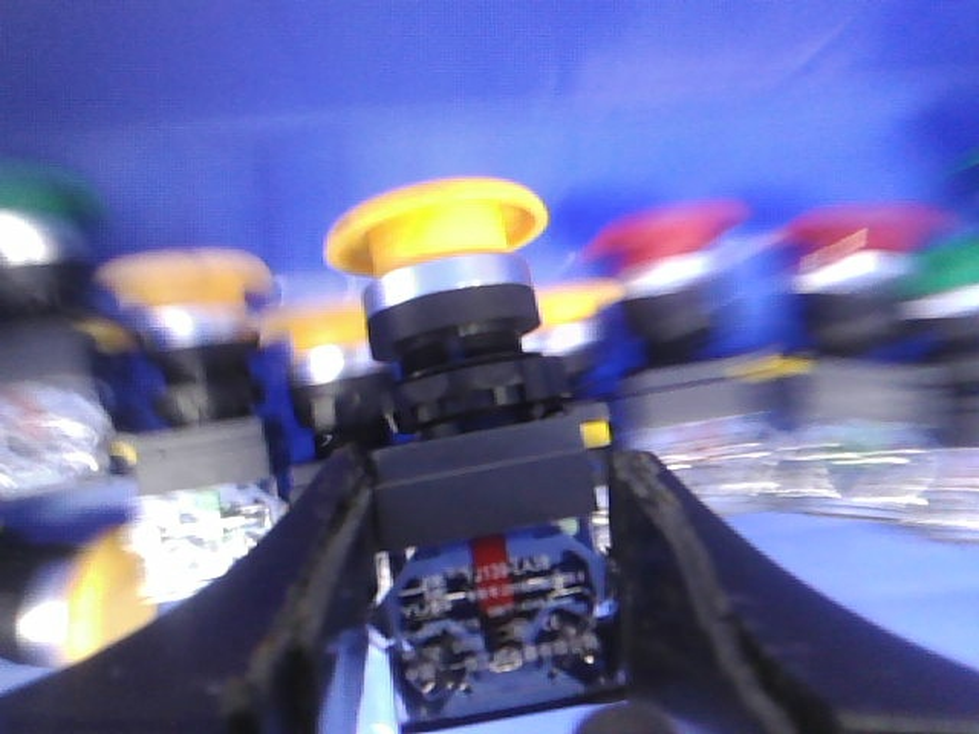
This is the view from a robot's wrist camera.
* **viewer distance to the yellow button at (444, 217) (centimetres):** 11.2
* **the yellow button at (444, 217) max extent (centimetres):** 3.5
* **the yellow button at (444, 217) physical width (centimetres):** 1.1
